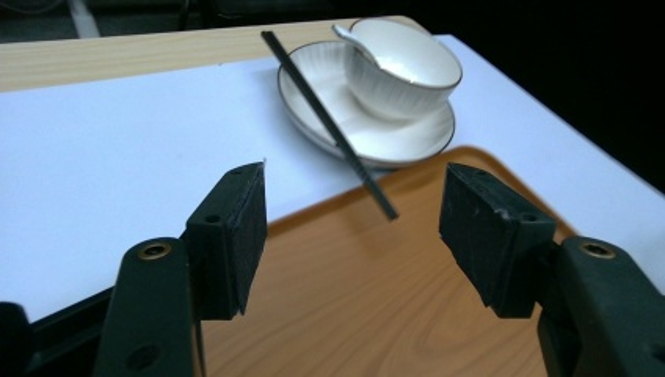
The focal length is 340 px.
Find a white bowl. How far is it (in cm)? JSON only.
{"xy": [402, 88], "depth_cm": 28.9}
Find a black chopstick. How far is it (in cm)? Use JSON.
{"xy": [268, 35], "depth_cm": 33.6}
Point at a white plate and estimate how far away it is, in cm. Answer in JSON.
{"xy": [391, 143], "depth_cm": 33.1}
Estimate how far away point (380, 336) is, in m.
0.218
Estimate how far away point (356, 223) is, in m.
0.267
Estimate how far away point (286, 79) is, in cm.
32.4
